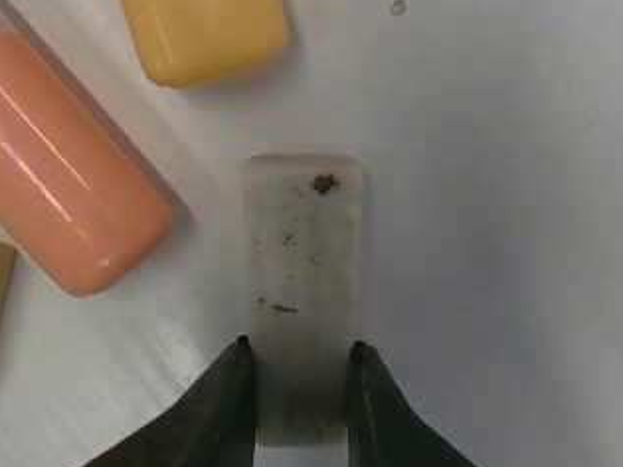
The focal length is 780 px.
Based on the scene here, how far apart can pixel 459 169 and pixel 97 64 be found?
0.215ft

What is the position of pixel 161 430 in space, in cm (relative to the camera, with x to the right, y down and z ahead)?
(-1.9, 2.5, 9.8)

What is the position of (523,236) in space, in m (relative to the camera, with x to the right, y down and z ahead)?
(0.039, 0.001, 0.143)

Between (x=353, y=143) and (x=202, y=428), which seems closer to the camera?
(x=202, y=428)

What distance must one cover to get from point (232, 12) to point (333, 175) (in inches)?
1.24

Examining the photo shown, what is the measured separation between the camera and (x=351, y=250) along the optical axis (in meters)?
0.14

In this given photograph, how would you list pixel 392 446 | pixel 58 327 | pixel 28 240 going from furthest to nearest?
pixel 58 327, pixel 28 240, pixel 392 446

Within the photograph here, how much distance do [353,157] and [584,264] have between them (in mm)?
48

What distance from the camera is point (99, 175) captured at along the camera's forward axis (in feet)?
0.41

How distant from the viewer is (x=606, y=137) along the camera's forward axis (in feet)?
0.45

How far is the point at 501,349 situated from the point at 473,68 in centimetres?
5.5

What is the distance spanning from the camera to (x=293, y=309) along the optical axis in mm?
140

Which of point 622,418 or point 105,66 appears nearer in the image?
point 105,66

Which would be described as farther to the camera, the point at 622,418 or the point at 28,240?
the point at 622,418

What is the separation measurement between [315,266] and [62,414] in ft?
0.21

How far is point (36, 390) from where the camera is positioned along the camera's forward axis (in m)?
0.15

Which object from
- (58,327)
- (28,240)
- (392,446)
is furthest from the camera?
(58,327)

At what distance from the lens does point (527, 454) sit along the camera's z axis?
158 millimetres

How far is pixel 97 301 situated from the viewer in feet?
0.49

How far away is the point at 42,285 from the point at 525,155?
0.09 m

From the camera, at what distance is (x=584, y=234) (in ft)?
0.47

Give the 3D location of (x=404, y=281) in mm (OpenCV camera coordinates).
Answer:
(18, 9, 147)

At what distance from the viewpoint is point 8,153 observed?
0.12 meters
